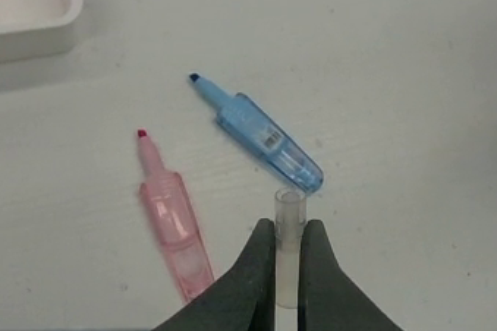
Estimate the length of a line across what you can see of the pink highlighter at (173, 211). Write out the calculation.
True span ≈ 2.7 cm
Edges: (148, 221), (191, 206)
Span in pixels = √((191 − 148)² + (221 − 206)²) = 46 px
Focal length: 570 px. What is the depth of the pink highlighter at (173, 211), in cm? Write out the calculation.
Distance = focal length × true span ÷ span in pixels = 570 × 2.7 ÷ 46 = 33.5 cm
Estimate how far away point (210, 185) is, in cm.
37.5
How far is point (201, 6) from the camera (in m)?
0.403
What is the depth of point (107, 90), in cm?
36.9
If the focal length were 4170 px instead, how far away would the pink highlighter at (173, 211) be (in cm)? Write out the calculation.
Distance = focal length × true span ÷ span in pixels = 4170 × 2.7 ÷ 46 = 244.8 cm
